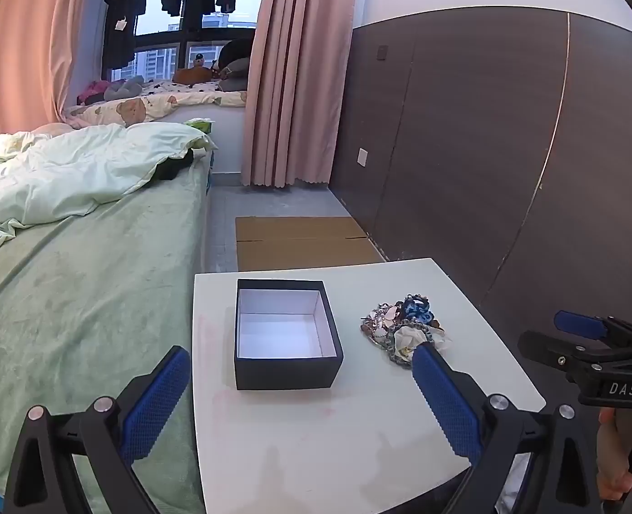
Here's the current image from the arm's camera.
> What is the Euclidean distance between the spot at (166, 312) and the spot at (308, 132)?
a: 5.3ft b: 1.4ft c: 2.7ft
a
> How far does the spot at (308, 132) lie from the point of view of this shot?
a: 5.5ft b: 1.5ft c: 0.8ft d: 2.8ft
a
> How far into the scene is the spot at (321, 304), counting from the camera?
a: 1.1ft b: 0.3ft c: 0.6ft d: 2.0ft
a
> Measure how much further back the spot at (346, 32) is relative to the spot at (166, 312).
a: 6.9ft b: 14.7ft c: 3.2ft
c
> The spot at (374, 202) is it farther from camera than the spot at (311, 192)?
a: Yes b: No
b
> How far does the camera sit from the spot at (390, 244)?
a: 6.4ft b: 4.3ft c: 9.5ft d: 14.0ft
b
